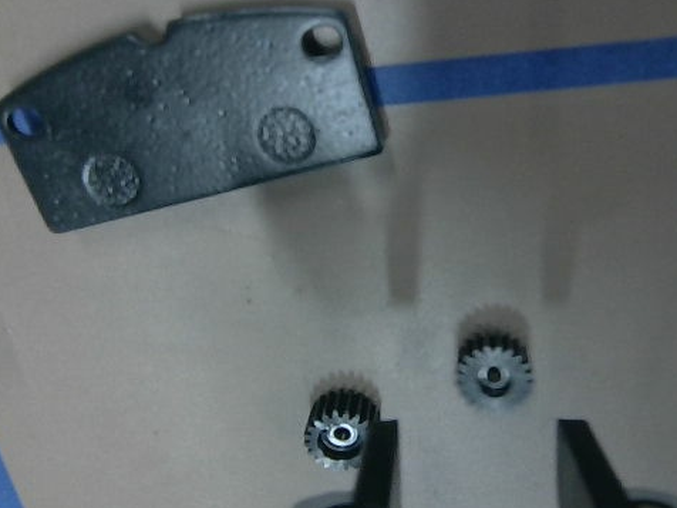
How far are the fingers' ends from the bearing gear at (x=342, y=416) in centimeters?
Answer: 4.8
